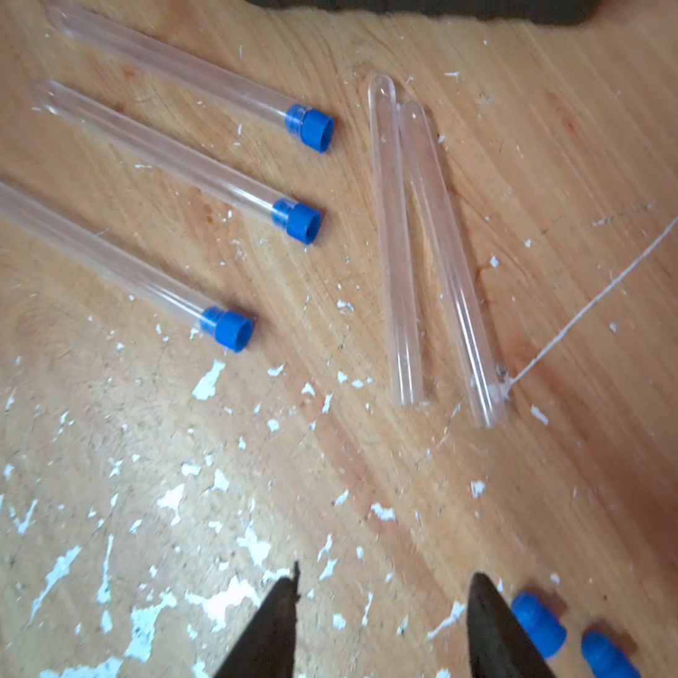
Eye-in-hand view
> Operator check: the test tube at (142, 279) left or right of TCP?
left
> Shift the hand to face the blue stopper at (616, 673): how much over and up or down?
9.6 cm to the right; 9.8 cm down
> Where does the test tube at (142, 279) lie vertically with respect to the gripper's line of approach, according to the wrist camera?
2.9 cm up
